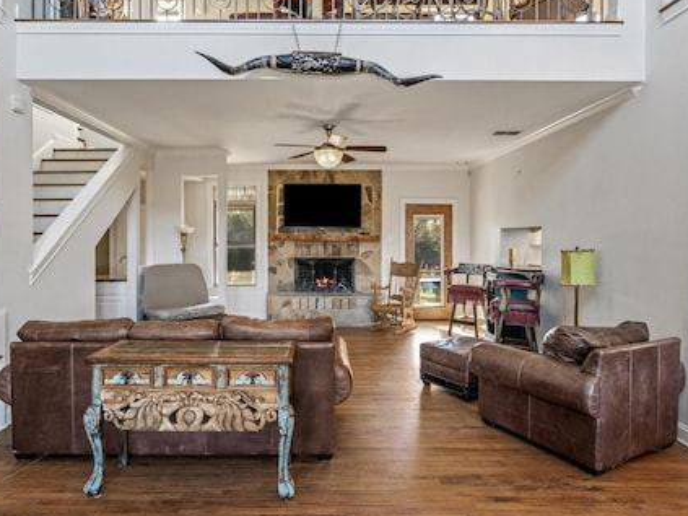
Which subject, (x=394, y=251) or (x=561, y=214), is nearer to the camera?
(x=561, y=214)

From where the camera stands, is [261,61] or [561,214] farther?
[561,214]

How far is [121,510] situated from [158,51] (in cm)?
301

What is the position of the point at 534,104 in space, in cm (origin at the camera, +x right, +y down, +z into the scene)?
(165, -134, 448)

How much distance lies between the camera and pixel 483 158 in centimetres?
749

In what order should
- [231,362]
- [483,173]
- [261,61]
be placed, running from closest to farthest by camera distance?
[231,362]
[261,61]
[483,173]

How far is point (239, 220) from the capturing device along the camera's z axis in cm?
815

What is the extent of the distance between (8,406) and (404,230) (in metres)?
6.24

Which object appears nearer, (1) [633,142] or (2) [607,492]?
(2) [607,492]

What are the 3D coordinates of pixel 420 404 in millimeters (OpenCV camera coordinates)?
(604, 1173, 4122)

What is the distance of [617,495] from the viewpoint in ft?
8.90

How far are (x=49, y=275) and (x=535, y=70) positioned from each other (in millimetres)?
4132

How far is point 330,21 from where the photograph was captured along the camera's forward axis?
3658 millimetres

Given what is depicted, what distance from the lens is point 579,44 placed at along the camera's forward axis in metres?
3.80

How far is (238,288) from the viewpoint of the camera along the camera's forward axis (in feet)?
26.2

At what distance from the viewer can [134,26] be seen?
3582 millimetres

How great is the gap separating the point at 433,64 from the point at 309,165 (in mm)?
4488

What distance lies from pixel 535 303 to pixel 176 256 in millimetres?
4565

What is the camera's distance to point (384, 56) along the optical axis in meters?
3.71

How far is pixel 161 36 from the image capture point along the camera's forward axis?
3.59 meters

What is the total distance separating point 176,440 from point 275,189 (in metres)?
5.65

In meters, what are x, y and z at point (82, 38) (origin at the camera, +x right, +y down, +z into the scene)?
(-1.94, -1.63, 3.58)

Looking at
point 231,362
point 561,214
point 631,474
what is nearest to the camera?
point 231,362
